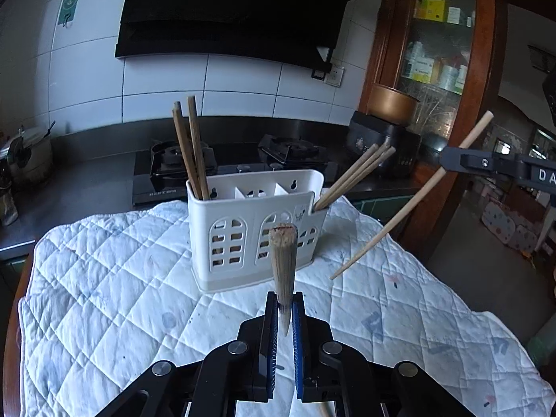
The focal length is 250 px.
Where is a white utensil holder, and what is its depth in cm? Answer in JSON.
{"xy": [231, 225], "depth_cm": 27.3}
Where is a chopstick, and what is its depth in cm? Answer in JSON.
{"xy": [200, 163], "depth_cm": 21.4}
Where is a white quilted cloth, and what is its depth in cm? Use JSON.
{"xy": [114, 302], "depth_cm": 26.7}
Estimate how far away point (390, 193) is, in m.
0.884
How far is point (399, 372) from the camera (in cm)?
6.7
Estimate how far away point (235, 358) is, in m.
0.075
